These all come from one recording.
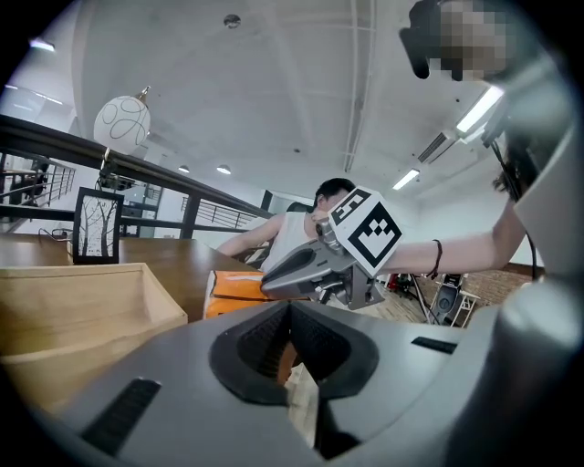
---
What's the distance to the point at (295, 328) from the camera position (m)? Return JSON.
{"value_m": 0.1}
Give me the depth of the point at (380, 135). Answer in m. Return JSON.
{"value_m": 2.4}
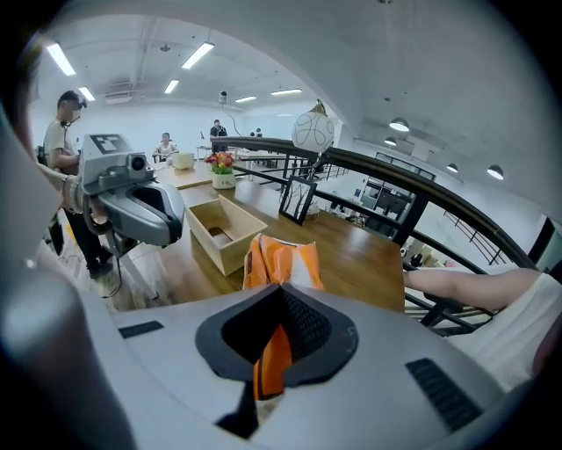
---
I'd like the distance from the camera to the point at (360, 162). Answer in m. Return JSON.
{"value_m": 0.5}
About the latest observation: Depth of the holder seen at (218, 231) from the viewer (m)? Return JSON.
{"value_m": 0.4}
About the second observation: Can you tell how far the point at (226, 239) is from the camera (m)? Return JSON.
{"value_m": 0.3}
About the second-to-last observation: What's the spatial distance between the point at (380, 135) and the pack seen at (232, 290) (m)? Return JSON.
{"value_m": 3.8}
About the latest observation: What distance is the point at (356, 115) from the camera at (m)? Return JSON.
{"value_m": 3.3}
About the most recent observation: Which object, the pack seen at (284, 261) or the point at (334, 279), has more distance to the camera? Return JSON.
{"value": "point at (334, 279)"}
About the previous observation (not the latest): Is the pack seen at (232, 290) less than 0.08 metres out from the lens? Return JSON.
{"value": false}
